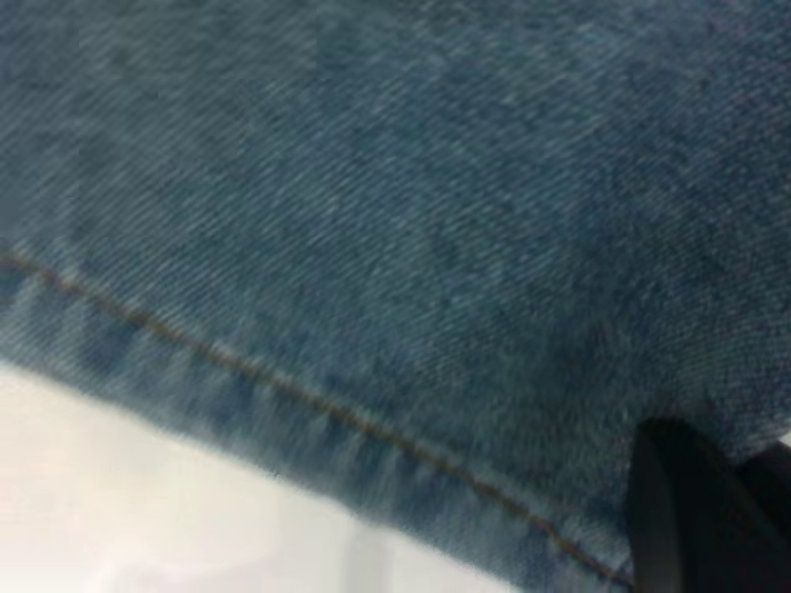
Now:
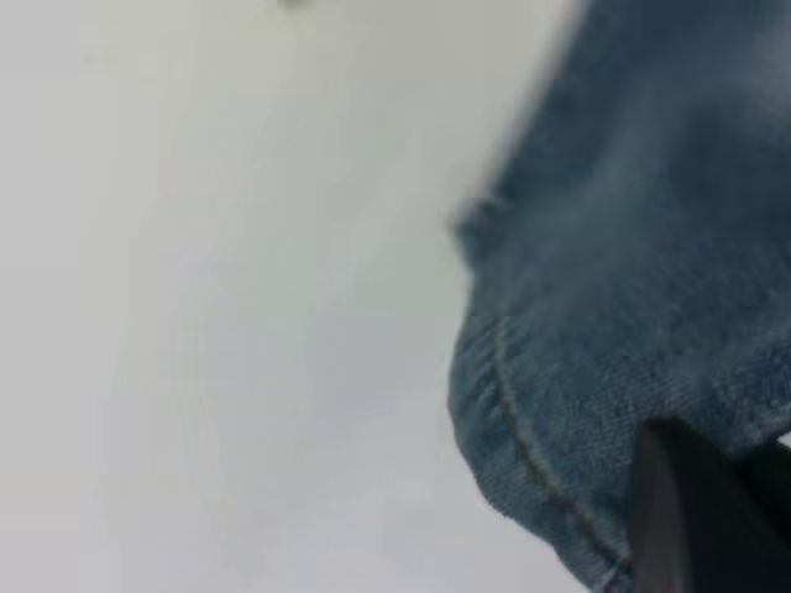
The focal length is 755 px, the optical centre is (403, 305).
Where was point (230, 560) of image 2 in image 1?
out of view
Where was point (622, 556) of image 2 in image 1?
on the gripper
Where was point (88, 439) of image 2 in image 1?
out of view
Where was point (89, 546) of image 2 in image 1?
out of view
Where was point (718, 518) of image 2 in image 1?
on the gripper
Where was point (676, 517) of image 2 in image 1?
on the gripper
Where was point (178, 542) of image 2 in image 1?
out of view
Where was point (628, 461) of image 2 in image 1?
on the gripper
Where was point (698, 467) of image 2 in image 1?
on the gripper
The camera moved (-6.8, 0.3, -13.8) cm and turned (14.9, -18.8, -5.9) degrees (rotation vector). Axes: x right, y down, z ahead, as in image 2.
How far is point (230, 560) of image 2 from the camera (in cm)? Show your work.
In image 1: out of view, so can't triangulate
Depth by eye ≈ 27.9 cm
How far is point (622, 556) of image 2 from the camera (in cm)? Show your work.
In image 1: it moves with the camera, so can't triangulate
Depth by eye ≈ 12.1 cm
